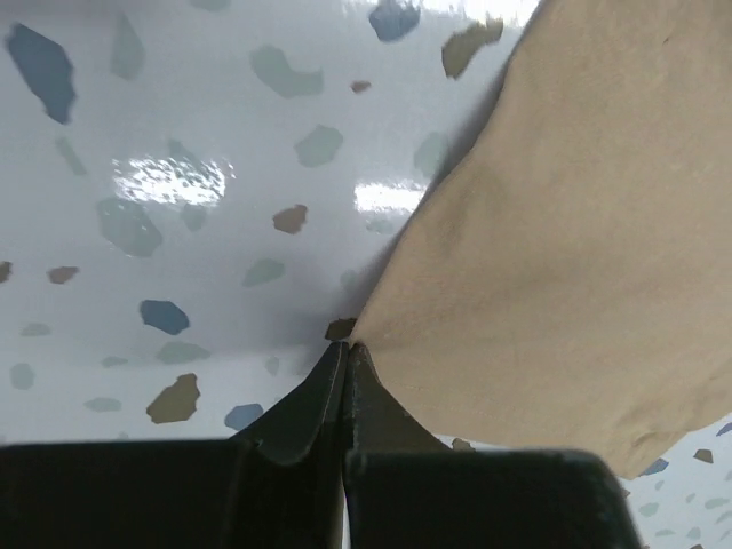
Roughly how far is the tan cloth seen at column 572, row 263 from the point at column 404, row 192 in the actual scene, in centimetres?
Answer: Roughly 6.9 cm in a straight line.
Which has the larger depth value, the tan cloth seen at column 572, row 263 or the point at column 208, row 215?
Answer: The more distant is the tan cloth seen at column 572, row 263.
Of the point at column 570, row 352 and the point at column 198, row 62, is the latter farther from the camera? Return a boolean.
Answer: false
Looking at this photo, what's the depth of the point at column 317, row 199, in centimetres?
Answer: The point at column 317, row 199 sits about 13.5 cm away.
